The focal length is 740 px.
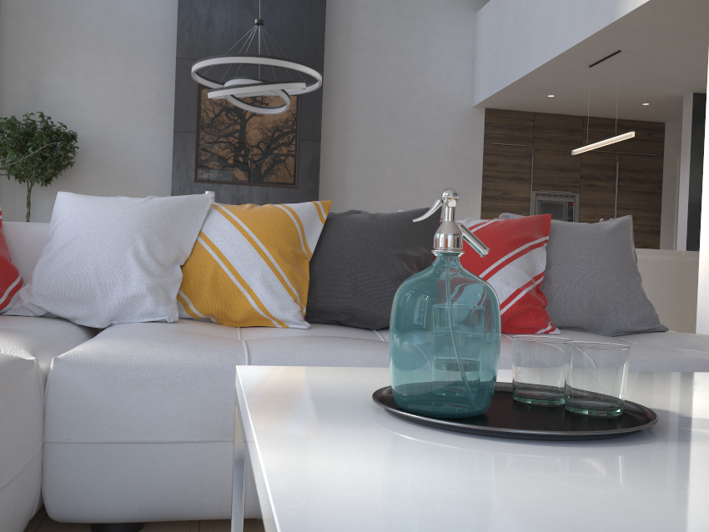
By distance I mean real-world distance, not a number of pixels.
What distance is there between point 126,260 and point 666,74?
6089 mm

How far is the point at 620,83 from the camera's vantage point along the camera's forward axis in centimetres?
717

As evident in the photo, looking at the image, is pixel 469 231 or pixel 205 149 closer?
pixel 469 231

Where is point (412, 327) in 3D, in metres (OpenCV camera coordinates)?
(0.06, 0.07, 0.82)

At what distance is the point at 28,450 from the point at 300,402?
721 millimetres

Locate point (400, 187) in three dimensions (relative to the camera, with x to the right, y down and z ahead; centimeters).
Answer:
(51, -87, 823)

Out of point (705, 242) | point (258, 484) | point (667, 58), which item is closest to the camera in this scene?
point (258, 484)

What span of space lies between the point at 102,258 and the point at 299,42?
6.01 meters

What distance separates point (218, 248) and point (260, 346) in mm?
585

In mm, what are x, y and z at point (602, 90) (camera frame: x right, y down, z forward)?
(2473, -1750, 7446)

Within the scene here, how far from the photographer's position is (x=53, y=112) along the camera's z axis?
7.52 meters

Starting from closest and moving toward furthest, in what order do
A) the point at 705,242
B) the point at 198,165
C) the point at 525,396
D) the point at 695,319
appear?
the point at 525,396 → the point at 705,242 → the point at 695,319 → the point at 198,165

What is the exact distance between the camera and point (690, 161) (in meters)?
7.40

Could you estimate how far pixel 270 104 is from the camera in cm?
761

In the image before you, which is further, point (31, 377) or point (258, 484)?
point (31, 377)

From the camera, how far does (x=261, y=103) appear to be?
24.9 ft

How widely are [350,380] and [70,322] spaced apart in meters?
1.34

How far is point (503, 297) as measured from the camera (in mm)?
2323

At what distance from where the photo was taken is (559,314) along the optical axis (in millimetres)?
2445

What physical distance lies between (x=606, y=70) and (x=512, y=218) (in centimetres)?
482

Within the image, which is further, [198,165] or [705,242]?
[198,165]

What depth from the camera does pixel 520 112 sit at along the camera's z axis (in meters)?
8.49

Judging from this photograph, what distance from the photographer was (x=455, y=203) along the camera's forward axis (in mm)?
868
